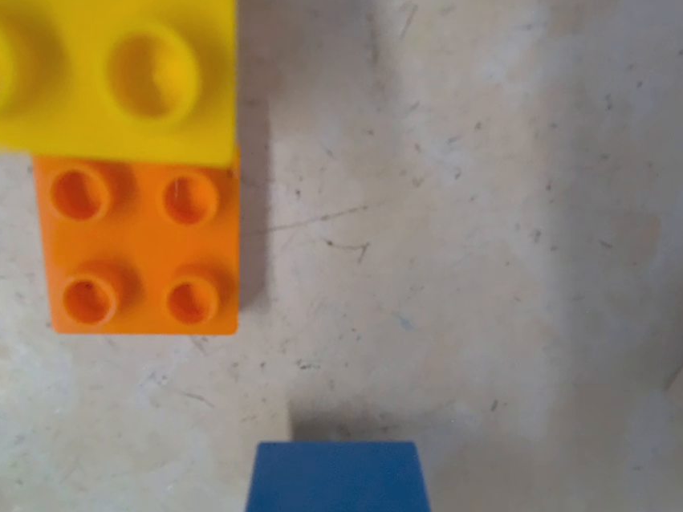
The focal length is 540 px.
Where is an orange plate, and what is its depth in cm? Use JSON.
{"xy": [142, 225], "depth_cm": 8.5}
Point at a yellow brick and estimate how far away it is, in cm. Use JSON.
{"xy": [3, 11], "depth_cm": 5.0}
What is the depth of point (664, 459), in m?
0.139
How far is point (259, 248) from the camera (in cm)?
10.2
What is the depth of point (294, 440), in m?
0.119
